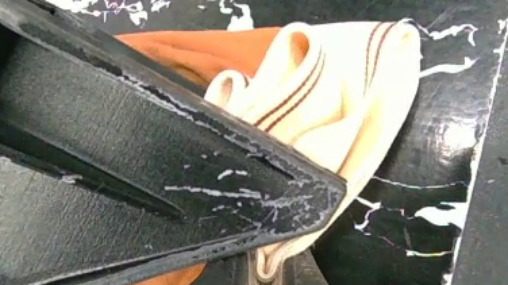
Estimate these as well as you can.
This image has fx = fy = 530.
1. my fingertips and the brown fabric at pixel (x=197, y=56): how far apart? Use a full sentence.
Distance from the claw tips to the brown fabric at pixel (x=197, y=56) is estimated at 6.3 cm.
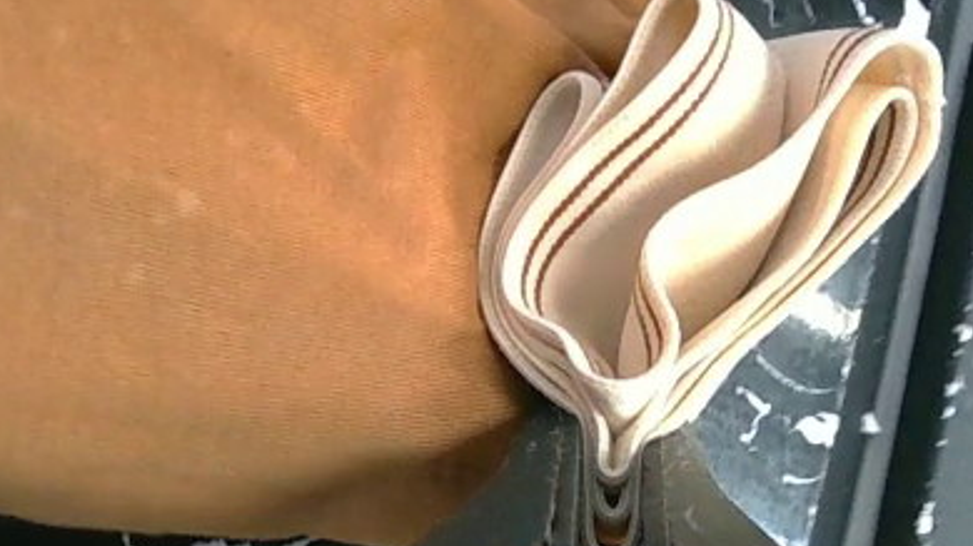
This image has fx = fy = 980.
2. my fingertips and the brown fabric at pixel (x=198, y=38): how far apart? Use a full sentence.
Distance from the claw tips to the brown fabric at pixel (x=198, y=38) is estimated at 8.1 cm.
